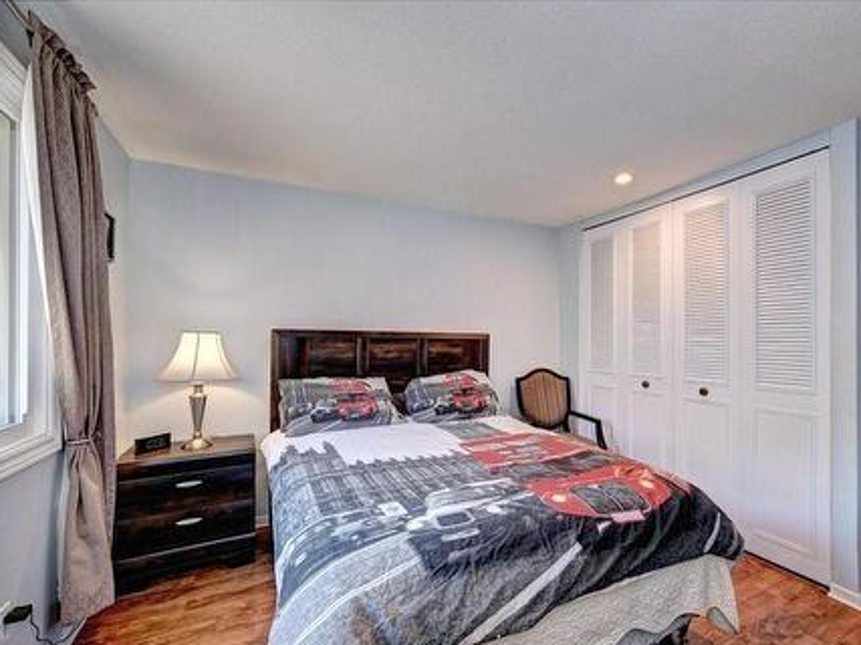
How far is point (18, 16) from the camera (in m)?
1.328
